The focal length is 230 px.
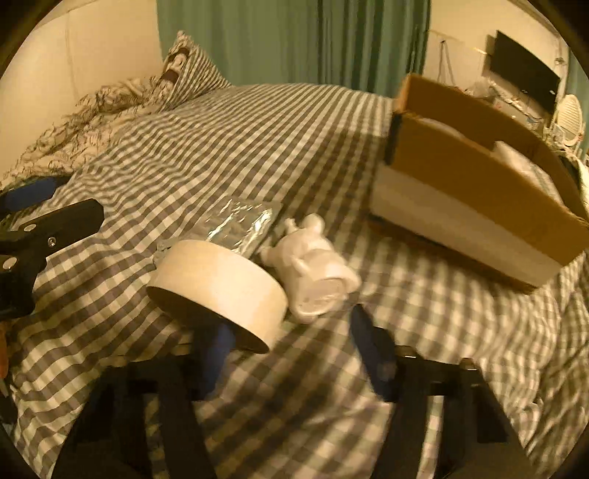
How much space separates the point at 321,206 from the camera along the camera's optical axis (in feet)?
0.709

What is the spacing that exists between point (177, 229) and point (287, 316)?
5.65 inches

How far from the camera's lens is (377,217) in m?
0.180

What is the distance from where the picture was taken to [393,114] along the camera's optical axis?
0.365 feet

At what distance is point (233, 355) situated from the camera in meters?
0.133

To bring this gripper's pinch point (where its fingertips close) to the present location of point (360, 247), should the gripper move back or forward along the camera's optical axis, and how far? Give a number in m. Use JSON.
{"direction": "forward", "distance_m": 0.054}

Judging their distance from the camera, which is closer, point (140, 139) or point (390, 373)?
point (390, 373)

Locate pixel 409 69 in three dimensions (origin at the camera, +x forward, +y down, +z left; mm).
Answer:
(1303, -1522, -992)

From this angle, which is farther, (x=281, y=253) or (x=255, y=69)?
(x=255, y=69)

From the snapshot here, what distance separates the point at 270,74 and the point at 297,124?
114.7 centimetres

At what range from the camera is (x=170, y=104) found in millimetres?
406

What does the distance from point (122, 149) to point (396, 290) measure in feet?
1.343

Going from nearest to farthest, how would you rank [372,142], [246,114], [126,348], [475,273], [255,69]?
1. [126,348]
2. [475,273]
3. [372,142]
4. [246,114]
5. [255,69]

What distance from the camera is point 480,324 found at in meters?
0.123

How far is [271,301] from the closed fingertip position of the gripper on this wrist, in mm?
24

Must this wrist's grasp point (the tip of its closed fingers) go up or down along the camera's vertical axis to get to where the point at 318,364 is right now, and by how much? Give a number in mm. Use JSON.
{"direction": "down", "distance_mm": 34}

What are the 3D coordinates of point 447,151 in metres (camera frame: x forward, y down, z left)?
(0.104, -0.057, -0.092)

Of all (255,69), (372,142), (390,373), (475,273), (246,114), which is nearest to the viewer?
(390,373)

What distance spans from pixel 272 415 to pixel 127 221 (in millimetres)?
222

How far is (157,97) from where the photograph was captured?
1.119ft

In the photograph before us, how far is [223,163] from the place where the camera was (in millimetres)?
264

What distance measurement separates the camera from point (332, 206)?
0.216m

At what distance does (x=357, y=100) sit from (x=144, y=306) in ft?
1.618

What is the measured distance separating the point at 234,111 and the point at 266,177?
24.2 centimetres

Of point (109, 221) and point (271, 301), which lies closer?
point (271, 301)

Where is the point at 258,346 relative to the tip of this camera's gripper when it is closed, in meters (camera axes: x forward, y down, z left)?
(-0.017, 0.016, 0.020)

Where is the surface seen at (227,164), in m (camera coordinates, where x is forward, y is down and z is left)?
(0.261, -0.102, 0.082)
